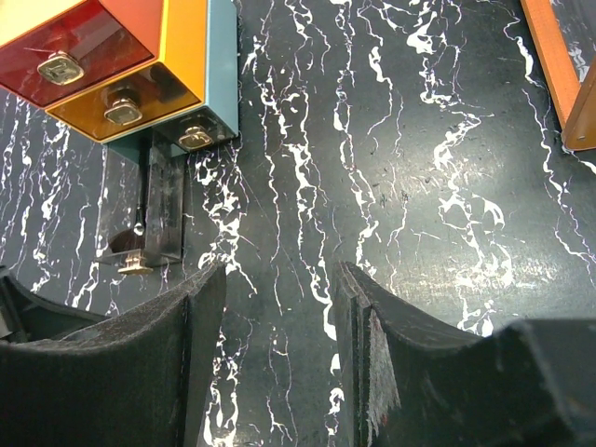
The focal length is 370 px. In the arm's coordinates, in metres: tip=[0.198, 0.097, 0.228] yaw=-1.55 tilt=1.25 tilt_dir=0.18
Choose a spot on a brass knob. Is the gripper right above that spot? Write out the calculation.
Brass knob: pixel (60, 69)
Where the gripper would land: (383, 316)
Gap right in the picture: about -0.247 m
Gap up in the picture: about 0.220 m
Picture right, in the arm's axes = (cos(yaw), sin(yaw)) = (cos(-1.55), sin(-1.55)) = (0.021, -1.000)
Picture up, in the arm's axes = (-sin(yaw), cos(yaw)) = (1.000, 0.021)
Move = gap right * picture right + gap up * picture up = -0.247 * (0.021, -1.000) + 0.220 * (1.000, 0.021) = (0.215, 0.252) m
New position = tip + move = (0.198, 0.097) + (0.215, 0.252) = (0.413, 0.349) m
Distance to move = sqrt(0.215^2 + 0.252^2) = 0.331 m
Lined up (within 0.02 m)? 0.331 >= 0.02, so no
